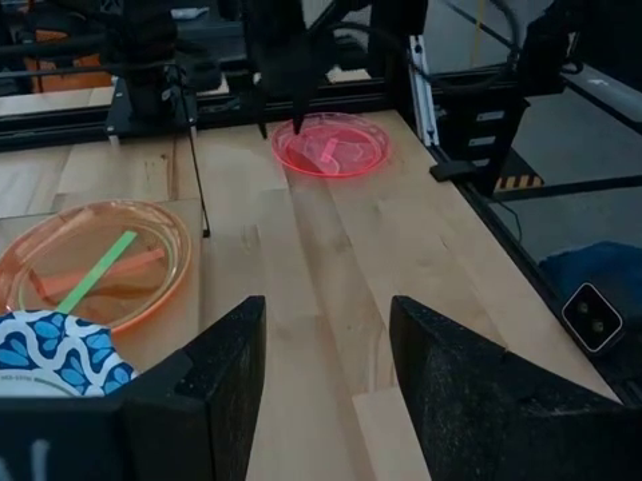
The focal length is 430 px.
- Find the distance between the orange plate at (117, 225) and the camera. Give it in mm. Leave out the unit.
= 376
- I'd like to know the distance between the orange plate at (117, 225) and the surface at (379, 88). Give it in mm. Leave out the unit.
= 470
- Estimate how far from the lens the surface at (498, 457) is. Give it in mm. Leave out the unit.
= 63
- At what distance from the camera does the surface at (480, 289) appear in mm? Leave out the unit.
= 411
- So how far away from us is the surface at (31, 136) in this picture in mm? Leave out the unit.
= 578
- Is it the case that the surface at (379, 88) is closer to the camera than the surface at (23, 378)? True or false?
= false
- Please report the distance between the lens and the surface at (118, 307). Give it in mm. Leave out the unit.
= 325
- Along the viewing direction, how far away is the surface at (317, 349) in mm? Leave out the unit.
= 359
